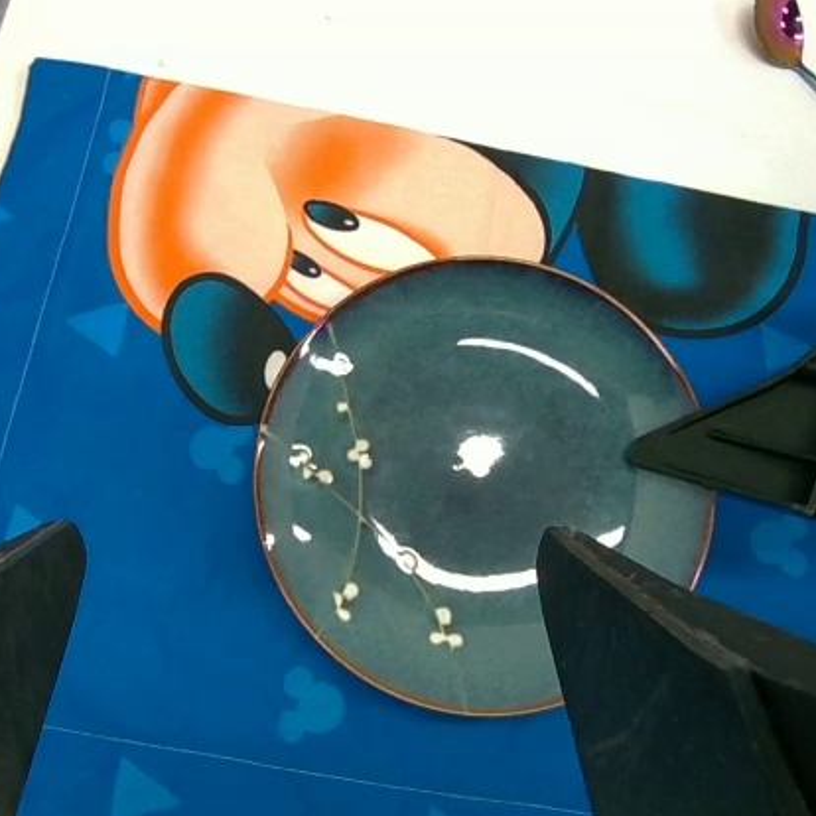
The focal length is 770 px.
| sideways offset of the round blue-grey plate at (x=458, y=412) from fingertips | 6.6 cm right. |
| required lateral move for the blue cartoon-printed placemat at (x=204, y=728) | Left. |
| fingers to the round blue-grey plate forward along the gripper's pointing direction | 18.6 cm. |
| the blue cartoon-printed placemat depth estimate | 38.1 cm. |
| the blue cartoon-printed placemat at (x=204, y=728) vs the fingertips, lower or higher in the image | Lower. |
